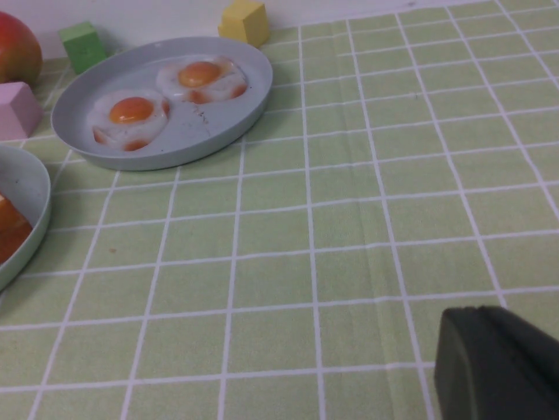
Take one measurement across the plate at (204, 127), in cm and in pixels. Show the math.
True span ≈ 18.1 cm
Edge pixels: (58, 136), (272, 71)
Apparent span = √((272 - 58)² + (136 - 71)²) = 224 px
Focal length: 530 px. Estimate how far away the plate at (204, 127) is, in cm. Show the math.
Depth = focal length × true span / apparent span = 530 × 18.1 / 224 = 42.8 cm
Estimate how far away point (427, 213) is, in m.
0.32
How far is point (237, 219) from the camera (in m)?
0.34
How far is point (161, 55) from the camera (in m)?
0.51
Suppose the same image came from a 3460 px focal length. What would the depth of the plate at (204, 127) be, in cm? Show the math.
Depth = focal length × true span / apparent span = 3460 × 18.1 / 224 = 279.6 cm
